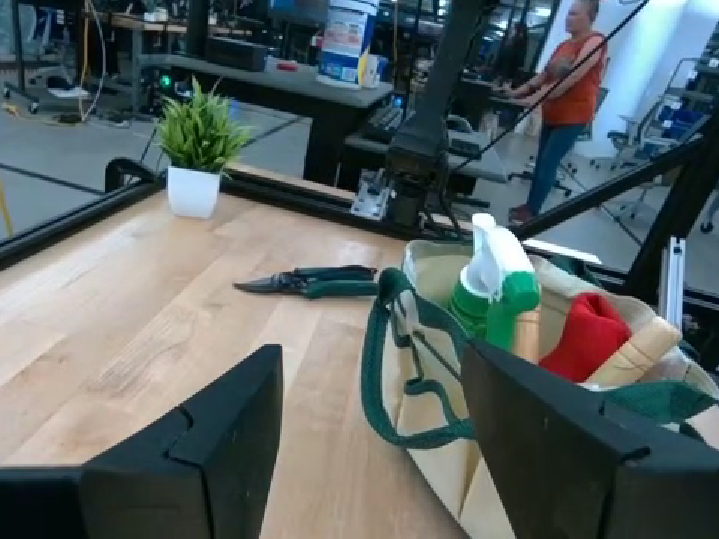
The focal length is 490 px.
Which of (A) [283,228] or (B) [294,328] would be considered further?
(A) [283,228]

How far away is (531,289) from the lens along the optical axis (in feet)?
0.738

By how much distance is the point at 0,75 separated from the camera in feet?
15.102

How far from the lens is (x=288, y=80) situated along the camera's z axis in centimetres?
110.5

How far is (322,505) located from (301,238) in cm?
41.6

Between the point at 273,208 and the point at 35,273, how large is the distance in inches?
14.22

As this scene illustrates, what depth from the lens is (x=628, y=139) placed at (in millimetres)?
4825

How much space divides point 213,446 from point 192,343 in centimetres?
37.3

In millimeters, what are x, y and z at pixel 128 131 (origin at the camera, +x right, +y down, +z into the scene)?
(-2006, -1201, 4060)

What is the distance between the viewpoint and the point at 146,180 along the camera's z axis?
0.685 metres

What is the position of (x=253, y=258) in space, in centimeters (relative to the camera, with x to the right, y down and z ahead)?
(-12.9, -1.4, 58.1)

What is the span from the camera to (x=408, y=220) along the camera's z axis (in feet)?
2.498

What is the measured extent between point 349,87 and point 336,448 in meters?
0.957

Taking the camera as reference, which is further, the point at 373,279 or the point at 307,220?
the point at 307,220

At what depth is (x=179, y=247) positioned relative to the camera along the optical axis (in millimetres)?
560

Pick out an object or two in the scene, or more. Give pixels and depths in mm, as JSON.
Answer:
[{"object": "loop handles", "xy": [399, 393], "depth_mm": 302}, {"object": "green-white spray bottle", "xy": [498, 282], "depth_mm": 242}, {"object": "red glove", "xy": [586, 333], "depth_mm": 305}]

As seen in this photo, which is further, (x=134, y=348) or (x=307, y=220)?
(x=307, y=220)

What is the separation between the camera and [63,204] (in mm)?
2562
